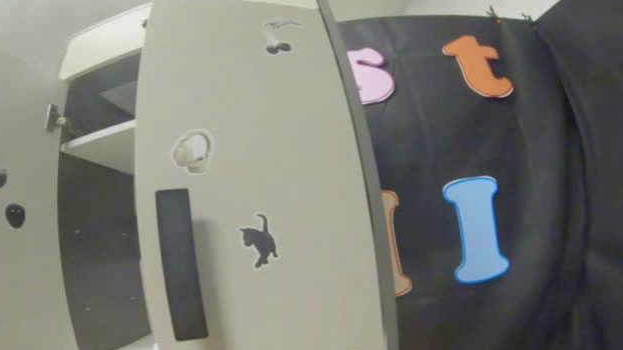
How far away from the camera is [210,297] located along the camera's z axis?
288mm

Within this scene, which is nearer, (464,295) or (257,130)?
(257,130)

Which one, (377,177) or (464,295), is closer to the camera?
(377,177)

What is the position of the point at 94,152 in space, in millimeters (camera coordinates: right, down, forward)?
(-411, -69, 517)

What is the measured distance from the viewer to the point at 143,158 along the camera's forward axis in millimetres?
297

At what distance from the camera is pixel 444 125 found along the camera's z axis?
2.849 ft

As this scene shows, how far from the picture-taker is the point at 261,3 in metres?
0.425

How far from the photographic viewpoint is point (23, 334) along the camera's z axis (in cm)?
24.4

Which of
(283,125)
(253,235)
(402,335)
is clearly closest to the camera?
(253,235)

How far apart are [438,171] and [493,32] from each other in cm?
68.4

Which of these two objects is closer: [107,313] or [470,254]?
[107,313]

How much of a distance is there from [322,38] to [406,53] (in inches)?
24.72

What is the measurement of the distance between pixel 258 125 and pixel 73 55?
1.662ft

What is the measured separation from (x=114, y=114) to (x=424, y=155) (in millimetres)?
804

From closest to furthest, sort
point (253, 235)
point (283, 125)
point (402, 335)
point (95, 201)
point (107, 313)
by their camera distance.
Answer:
point (253, 235) < point (283, 125) < point (107, 313) < point (95, 201) < point (402, 335)

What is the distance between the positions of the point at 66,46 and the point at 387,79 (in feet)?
2.795

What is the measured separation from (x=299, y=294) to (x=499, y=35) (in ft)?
3.884

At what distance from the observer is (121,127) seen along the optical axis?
18.61 inches

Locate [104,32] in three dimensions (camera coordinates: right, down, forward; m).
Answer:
(-0.413, -0.370, 0.510)

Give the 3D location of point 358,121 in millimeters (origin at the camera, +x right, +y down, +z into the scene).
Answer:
(60, -79, 404)

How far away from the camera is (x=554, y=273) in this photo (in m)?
0.706

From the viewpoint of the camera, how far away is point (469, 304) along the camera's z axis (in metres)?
0.736

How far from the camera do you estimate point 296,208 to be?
35.1 cm
